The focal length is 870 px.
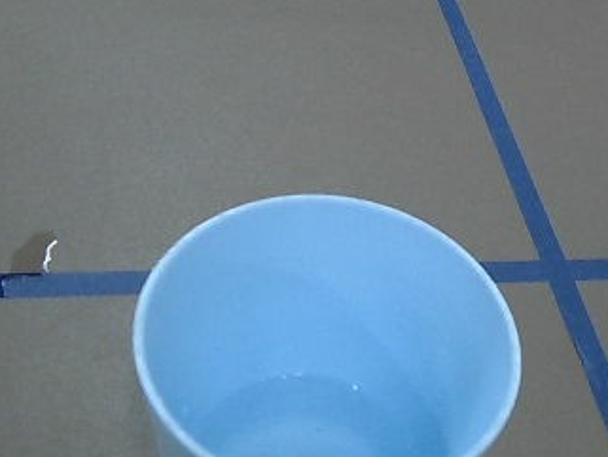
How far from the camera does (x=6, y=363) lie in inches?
10.25

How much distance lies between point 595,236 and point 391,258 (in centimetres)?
14.6

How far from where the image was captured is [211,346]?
0.212 metres

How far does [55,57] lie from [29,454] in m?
0.185

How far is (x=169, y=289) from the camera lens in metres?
0.185

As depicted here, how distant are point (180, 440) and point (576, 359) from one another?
16.9cm

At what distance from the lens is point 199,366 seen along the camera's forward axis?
21.1cm

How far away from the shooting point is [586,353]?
0.924ft

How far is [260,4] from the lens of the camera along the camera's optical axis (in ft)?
1.354

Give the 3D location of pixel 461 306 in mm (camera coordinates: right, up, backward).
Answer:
(36, -18, -196)

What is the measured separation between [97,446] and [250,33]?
0.700ft

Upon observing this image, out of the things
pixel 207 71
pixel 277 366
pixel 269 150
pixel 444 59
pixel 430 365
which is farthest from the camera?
pixel 444 59

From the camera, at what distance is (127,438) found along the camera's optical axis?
0.246m

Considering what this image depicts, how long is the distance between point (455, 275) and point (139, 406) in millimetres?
108

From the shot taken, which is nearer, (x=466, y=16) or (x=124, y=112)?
(x=124, y=112)

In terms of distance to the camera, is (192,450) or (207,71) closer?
(192,450)

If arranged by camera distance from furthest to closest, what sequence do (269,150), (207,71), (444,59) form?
(444,59), (207,71), (269,150)

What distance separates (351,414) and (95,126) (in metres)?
0.164

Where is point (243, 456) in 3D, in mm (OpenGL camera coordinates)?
(-16, -61, -235)

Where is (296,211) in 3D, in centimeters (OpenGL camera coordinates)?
(-0.2, 0.4, -20.2)

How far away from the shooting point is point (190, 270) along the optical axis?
191 mm

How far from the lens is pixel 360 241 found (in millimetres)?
207

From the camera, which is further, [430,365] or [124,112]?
[124,112]
